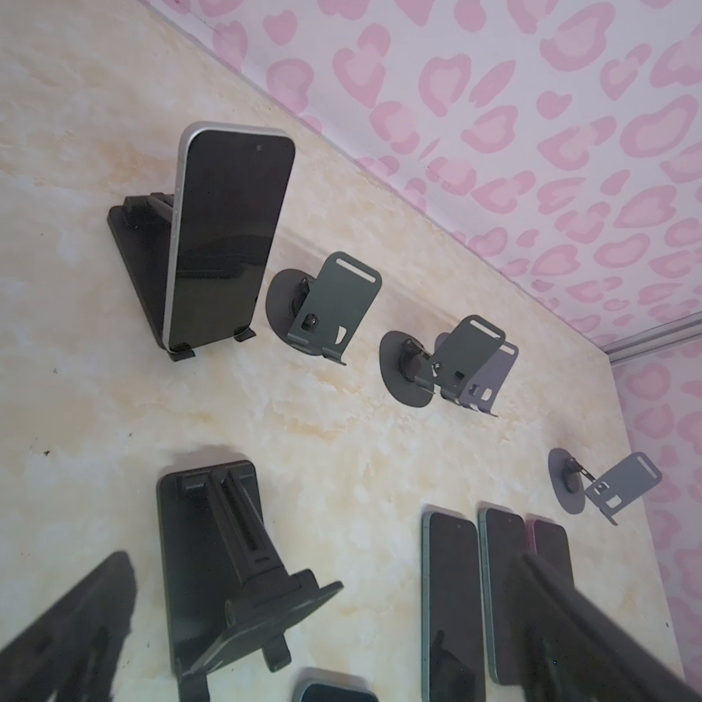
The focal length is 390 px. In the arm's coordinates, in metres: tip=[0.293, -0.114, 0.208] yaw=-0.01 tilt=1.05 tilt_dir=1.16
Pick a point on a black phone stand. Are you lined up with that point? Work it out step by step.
Black phone stand: at (136, 262)
Going straight down, the gripper lands at: (133, 567)
Error right in the image ≈ -0.037 m
Error up in the image ≈ 0.196 m
Image right, in the arm's axes = (cos(yaw), sin(yaw)) = (cos(-0.01), sin(-0.01)) = (1.000, -0.010)
Image up, in the arm's axes = (-sin(yaw), cos(yaw)) = (0.010, 1.000)
Move = error right × image right + error up × image up = -0.037 × (1.000, -0.010) + 0.196 × (0.010, 1.000) = (-0.035, 0.196) m
Target = tip + move = (0.293, -0.114) + (-0.035, 0.196) = (0.258, 0.082) m
Length of the move = √((-0.035)² + 0.196²) = 0.199 m
Lined up (within 0.02 m)? 0.199 ≥ 0.02, so no
